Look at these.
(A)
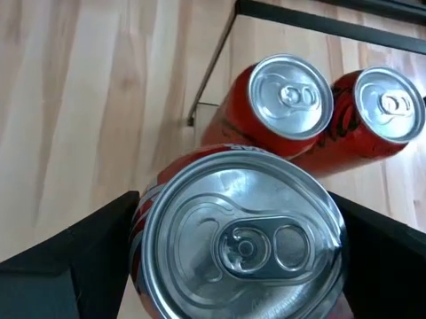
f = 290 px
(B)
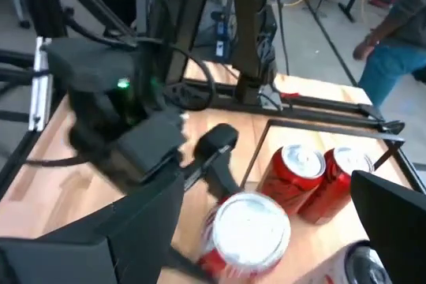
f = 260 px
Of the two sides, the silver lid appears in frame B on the right.
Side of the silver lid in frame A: right.
